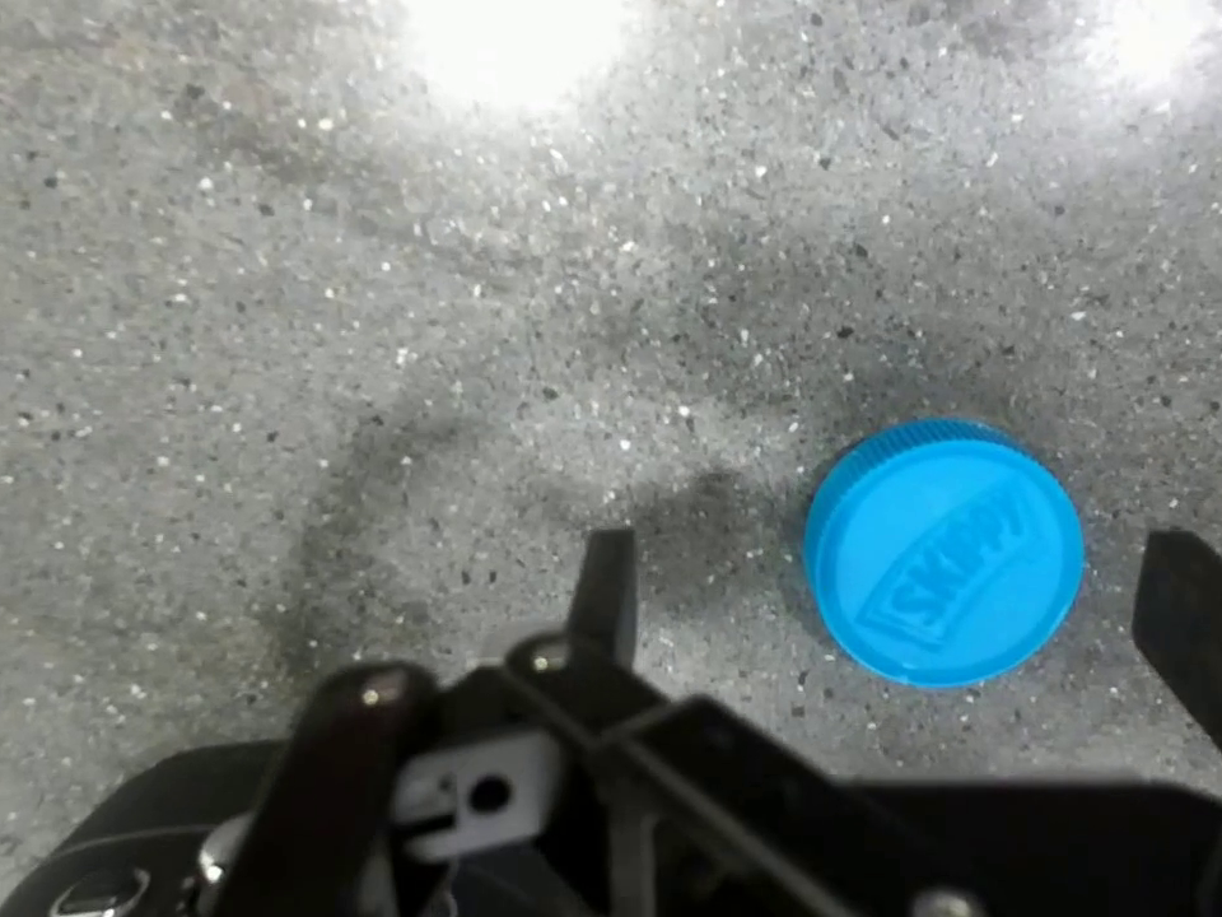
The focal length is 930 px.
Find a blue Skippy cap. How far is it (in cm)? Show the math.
Pixel: (941, 536)
Opposite edges: (838, 464), (1040, 644)
Size in pixels = √((1040 - 838)² + (644 - 464)²) = 271 px
Real size ≈ 7.3 cm
Distance = focal length · real size / size in pixels = 930 · 7.3 / 271 = 25.1 cm
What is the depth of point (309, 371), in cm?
24.2
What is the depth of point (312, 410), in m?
0.246
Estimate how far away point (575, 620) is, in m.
0.128
